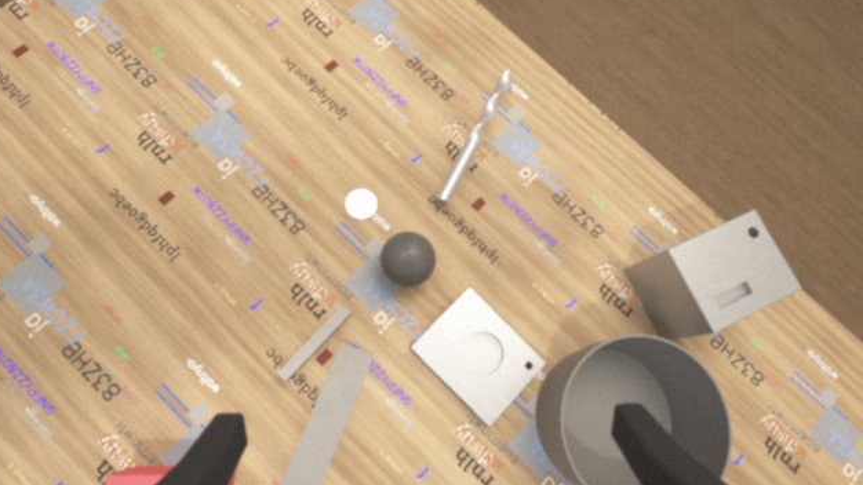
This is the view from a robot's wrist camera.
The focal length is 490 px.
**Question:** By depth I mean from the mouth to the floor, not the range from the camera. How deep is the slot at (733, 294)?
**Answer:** 0.5 centimetres

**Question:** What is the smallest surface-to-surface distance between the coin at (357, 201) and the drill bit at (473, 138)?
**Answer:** 4.4 centimetres

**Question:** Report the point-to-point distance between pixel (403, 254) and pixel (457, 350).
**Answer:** 7.9 centimetres

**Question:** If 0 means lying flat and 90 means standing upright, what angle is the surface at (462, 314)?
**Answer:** 0°

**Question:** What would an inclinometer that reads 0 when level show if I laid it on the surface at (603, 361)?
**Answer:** 0°

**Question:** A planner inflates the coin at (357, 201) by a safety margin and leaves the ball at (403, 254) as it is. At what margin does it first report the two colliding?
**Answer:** 3.0 centimetres

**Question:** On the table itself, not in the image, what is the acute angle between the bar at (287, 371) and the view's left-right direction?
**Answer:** 48°

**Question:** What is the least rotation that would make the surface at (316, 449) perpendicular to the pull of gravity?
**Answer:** 0°

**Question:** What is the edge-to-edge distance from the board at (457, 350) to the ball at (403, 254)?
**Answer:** 2.6 centimetres

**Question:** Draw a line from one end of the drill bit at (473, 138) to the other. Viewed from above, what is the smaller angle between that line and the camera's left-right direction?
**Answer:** 63°

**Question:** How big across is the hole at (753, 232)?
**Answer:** 0.8 centimetres

